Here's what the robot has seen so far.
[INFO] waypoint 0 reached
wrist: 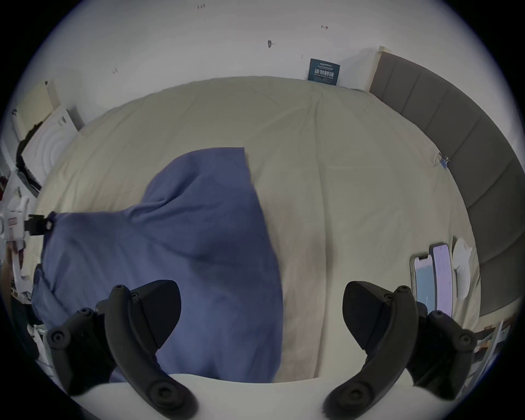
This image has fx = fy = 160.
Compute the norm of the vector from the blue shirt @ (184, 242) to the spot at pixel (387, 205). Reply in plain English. Measured in 3D, the distance from the blue shirt @ (184, 242) to the spot at pixel (387, 205) is 28.6cm.
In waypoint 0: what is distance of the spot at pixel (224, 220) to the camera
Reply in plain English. The range from the camera to the spot at pixel (224, 220) is 17.0cm.
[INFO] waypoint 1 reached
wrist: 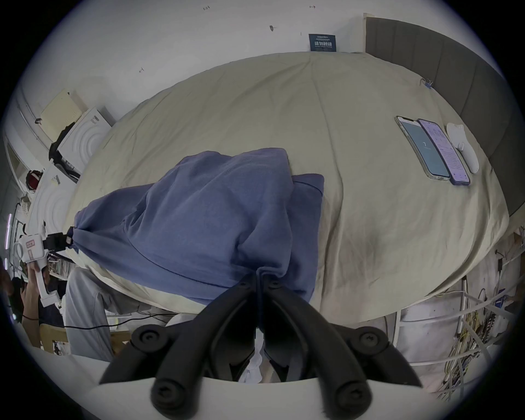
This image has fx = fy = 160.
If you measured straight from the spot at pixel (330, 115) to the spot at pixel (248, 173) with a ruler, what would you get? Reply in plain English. The distance separating the spot at pixel (330, 115) and the spot at pixel (248, 173) is roughly 19.1cm.
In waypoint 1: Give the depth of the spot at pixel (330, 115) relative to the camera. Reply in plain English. The distance from the camera to the spot at pixel (330, 115) is 21.4cm.
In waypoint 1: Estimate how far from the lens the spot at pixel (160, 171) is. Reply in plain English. Seen from the camera, the spot at pixel (160, 171) lies at a depth of 23.7cm.
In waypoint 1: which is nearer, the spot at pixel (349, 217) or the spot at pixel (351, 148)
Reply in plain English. Out of the spot at pixel (349, 217) and the spot at pixel (351, 148), closest to the camera is the spot at pixel (349, 217).
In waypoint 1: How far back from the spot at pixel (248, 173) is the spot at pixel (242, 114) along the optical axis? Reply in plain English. With the spot at pixel (248, 173) set to zero depth, the spot at pixel (242, 114) sits at 11.4cm.
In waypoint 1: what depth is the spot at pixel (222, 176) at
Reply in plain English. The scene depth at the spot at pixel (222, 176) is 14.4cm.
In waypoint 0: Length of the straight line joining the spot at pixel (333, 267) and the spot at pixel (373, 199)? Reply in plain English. The straight-line distance between the spot at pixel (333, 267) and the spot at pixel (373, 199) is 12.7cm.
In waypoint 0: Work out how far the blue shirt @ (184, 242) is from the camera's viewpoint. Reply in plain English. Along the camera's viewing axis, the blue shirt @ (184, 242) is 15.6cm out.
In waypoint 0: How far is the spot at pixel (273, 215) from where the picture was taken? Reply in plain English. Along the camera's viewing axis, the spot at pixel (273, 215) is 18.1cm out.
